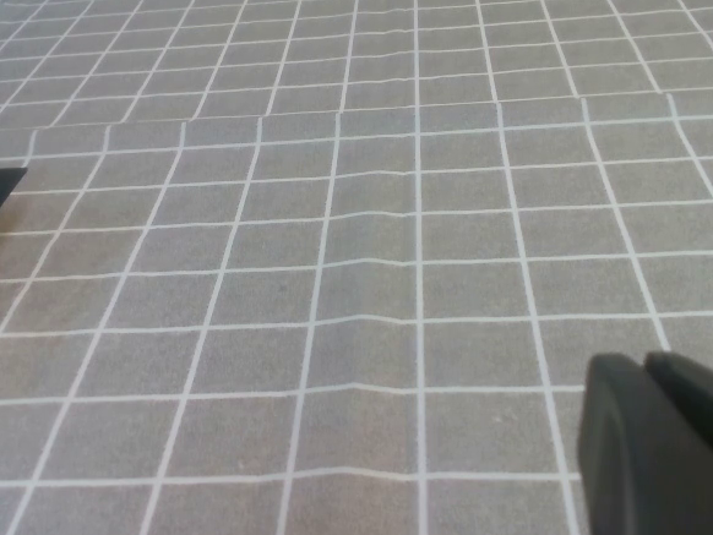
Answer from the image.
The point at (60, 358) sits 13 inches from the camera.
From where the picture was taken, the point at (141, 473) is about 11 inches away.
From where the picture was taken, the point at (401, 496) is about 10 inches away.
